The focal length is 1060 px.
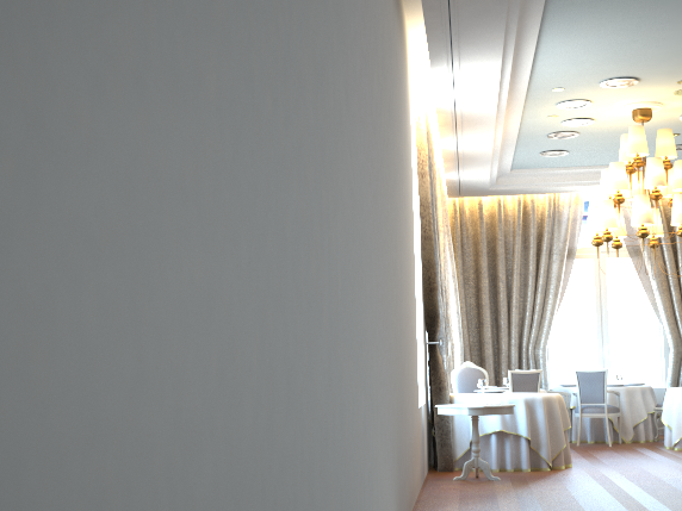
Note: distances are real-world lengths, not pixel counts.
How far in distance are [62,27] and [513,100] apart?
11.5 meters

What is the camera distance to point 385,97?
715cm

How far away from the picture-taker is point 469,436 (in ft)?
39.3

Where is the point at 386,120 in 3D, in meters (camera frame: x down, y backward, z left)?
(-0.91, -7.19, -0.31)

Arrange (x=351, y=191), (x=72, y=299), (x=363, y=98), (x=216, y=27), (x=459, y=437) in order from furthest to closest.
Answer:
(x=459, y=437)
(x=363, y=98)
(x=351, y=191)
(x=216, y=27)
(x=72, y=299)

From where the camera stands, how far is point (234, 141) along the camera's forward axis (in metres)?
2.35

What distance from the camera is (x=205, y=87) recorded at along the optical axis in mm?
2099

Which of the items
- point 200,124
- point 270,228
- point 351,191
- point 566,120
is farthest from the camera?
point 566,120

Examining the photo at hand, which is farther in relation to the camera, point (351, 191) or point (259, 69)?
point (351, 191)

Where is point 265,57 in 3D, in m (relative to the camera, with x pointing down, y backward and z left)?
(-0.52, -2.76, 0.20)

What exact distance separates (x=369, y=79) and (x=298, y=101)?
104 inches

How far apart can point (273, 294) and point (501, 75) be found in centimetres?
850

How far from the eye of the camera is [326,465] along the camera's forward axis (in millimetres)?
3658

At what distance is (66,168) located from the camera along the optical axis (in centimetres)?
134

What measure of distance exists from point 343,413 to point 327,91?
1275 mm

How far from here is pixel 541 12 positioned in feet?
31.1

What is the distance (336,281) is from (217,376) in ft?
6.66

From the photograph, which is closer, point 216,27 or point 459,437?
point 216,27

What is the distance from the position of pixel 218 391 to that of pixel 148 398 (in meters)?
0.48

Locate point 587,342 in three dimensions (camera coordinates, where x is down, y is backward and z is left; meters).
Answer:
(1.99, -24.51, -5.62)

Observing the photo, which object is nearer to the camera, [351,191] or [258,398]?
[258,398]

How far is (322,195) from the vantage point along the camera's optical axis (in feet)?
12.5

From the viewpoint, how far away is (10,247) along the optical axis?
1.16 metres
